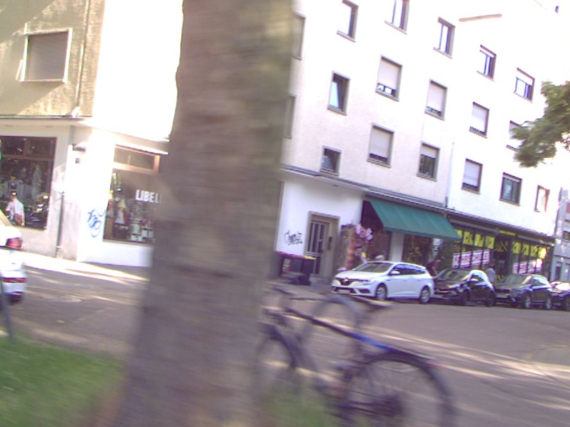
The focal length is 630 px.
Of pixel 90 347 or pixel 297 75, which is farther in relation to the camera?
pixel 90 347

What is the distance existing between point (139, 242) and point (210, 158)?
17.8 m

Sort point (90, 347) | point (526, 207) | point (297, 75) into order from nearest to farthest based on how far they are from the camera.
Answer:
point (297, 75) < point (90, 347) < point (526, 207)

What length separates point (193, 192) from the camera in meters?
2.98

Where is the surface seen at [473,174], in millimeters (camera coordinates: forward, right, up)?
(33479, 9873, 1954)

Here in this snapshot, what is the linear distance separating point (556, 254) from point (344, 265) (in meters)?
21.2

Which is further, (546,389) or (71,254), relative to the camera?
(71,254)

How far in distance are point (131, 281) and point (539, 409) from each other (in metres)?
11.4

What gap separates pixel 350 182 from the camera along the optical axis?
26658 millimetres

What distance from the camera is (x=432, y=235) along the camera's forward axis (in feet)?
93.7

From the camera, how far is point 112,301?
11721 mm

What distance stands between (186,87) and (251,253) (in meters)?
0.83

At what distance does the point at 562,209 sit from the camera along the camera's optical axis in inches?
1603

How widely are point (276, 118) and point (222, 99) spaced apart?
0.32m

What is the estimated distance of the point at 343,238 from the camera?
25836 millimetres

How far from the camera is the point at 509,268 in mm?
36508

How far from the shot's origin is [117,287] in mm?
14696

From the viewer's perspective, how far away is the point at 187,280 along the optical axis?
2.92m

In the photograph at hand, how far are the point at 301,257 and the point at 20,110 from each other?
10.9 meters

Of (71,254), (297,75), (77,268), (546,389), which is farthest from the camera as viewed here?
(71,254)

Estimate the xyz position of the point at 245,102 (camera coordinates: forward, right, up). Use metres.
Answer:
(2.98, -0.18, 0.49)

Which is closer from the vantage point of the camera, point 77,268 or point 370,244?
point 77,268

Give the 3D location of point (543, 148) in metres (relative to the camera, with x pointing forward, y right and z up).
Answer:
(18.88, 7.58, 1.84)
